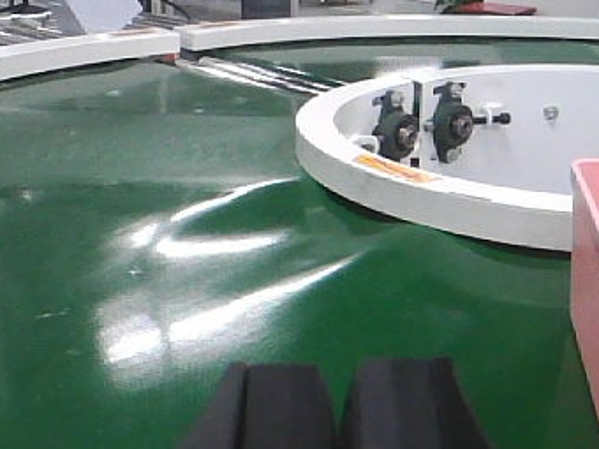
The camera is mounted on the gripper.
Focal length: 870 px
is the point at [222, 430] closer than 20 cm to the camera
yep
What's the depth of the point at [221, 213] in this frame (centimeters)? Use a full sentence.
In this image, the depth of the point at [221, 213] is roughly 70.2 cm.
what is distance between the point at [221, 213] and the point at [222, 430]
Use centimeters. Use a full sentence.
The straight-line distance between the point at [221, 213] and the point at [222, 430] is 60.5 cm.
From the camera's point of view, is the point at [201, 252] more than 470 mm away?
yep
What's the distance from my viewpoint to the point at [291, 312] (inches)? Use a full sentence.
The point at [291, 312] lies at roughly 21.5 in from the camera.
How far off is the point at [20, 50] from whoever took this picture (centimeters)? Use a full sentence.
Measured from the camera, the point at [20, 50] is 119.6 cm away.
